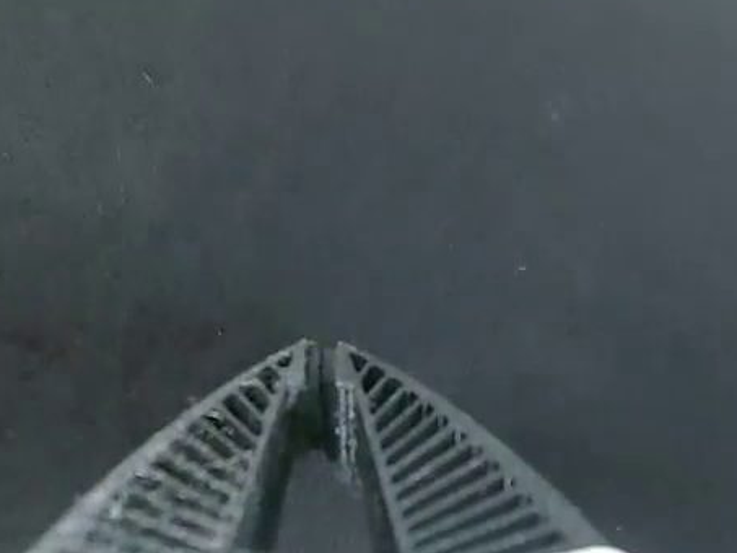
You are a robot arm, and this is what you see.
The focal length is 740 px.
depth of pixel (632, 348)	26.4 centimetres
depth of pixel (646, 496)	24.0 centimetres
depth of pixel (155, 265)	24.8 centimetres
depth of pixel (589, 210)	28.9 centimetres
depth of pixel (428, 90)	30.4 centimetres
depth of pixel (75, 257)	24.5 centimetres
